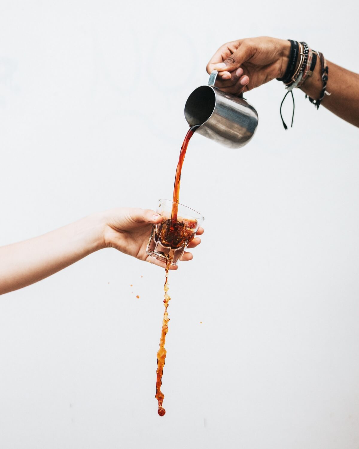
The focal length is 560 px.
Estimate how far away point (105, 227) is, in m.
0.830
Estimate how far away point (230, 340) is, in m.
1.015
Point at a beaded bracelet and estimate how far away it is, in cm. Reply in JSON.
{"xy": [323, 80], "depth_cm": 83.8}
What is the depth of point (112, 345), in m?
0.990
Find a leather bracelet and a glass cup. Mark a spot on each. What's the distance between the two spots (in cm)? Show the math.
Leather bracelet: at (290, 62), depth: about 82.9 cm
Glass cup: at (173, 231), depth: about 76.1 cm
Offset across the image: about 30.2 cm
Depth offset = 82.9 - 76.1 = 6.8 cm
Straight-line distance = sqrt(offset across the image^2 + depth offset^2) = sqrt(30.2^2 + 6.8^2) = 31.0 cm
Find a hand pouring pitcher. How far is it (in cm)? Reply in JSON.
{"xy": [221, 115], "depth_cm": 73.7}
